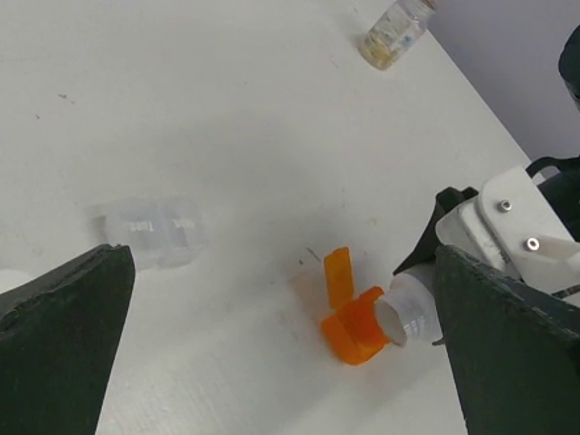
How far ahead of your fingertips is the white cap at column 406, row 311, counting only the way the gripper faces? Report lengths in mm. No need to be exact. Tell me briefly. About 73 mm.
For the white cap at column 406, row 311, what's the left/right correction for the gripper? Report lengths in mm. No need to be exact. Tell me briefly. My estimate is 80 mm right.
